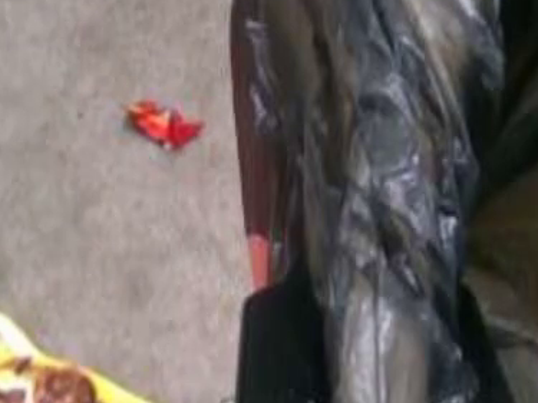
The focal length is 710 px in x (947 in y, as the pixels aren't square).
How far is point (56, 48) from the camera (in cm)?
70.5
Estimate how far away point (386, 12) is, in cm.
12.5
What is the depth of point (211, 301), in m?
0.596
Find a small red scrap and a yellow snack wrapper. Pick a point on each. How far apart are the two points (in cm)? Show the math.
Small red scrap: at (164, 125), depth ≈ 68.7 cm
Yellow snack wrapper: at (25, 389), depth ≈ 49.0 cm
Gap across the image ≈ 17.4 cm
Depth gap = 68.7 - 49.0 = 19.7 cm
Total distance = √(gap across the image² + depth gap²) = √(17.4² + 19.7²) = 26.3 cm
